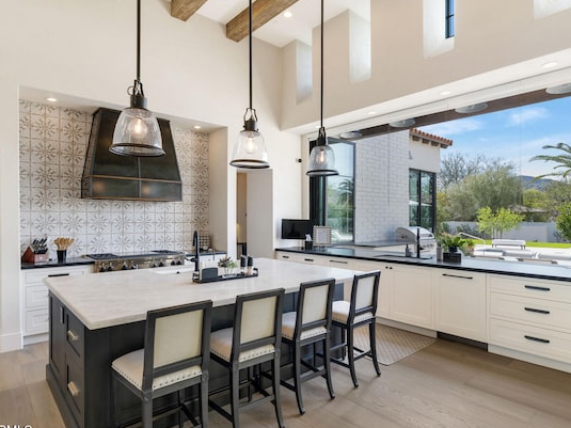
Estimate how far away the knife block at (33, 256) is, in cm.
407.4
